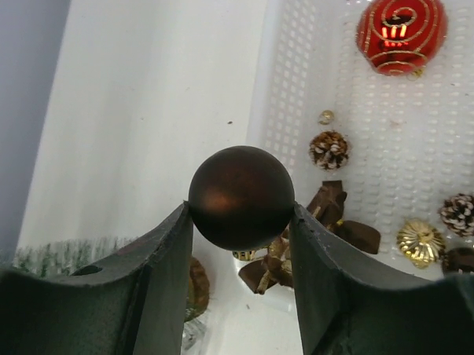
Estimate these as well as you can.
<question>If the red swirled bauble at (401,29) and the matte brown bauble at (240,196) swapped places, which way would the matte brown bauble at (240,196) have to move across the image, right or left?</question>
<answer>right</answer>
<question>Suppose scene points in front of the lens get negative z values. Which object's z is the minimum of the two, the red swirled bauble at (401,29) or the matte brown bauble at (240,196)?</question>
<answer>the red swirled bauble</answer>
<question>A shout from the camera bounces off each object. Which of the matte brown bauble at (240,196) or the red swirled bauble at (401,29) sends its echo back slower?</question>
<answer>the red swirled bauble</answer>
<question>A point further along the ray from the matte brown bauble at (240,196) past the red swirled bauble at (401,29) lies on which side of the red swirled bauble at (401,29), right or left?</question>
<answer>right</answer>
